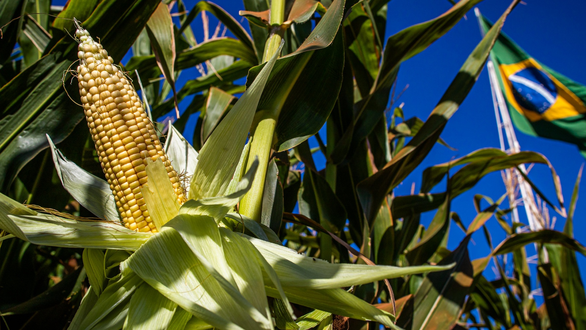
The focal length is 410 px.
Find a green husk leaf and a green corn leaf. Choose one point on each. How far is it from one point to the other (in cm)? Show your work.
Green husk leaf: pixel (228, 142), depth ≈ 34.3 cm
Green corn leaf: pixel (326, 270), depth ≈ 30.1 cm
Gap across the image ≈ 12.5 cm
Depth gap = 34.3 − 30.1 = 4.2 cm
Distance = √(gap across the image² + depth gap²) = √(12.5² + 4.2²) = 13.2 cm
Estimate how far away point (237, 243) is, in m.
0.322
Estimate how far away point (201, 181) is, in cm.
35.6
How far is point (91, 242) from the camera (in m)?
0.327
